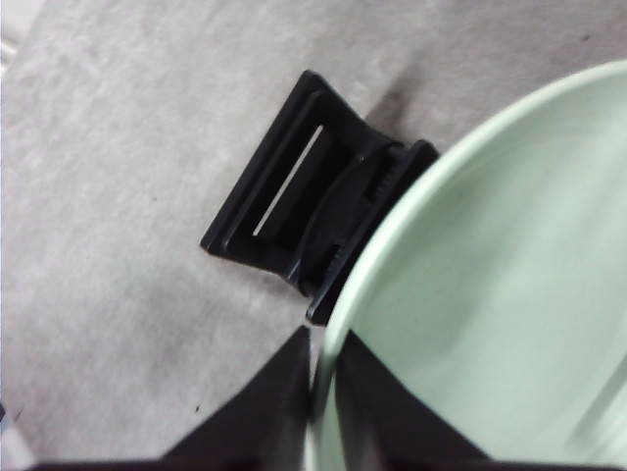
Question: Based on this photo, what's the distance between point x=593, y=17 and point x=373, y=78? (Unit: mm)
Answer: Close to 133 mm.

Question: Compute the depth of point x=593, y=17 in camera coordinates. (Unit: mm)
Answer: Estimated at 252 mm.

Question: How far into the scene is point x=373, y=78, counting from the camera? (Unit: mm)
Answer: It's roughly 309 mm from the lens.

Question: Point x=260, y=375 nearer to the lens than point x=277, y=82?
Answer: yes

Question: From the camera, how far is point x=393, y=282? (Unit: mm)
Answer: Depth: 128 mm.

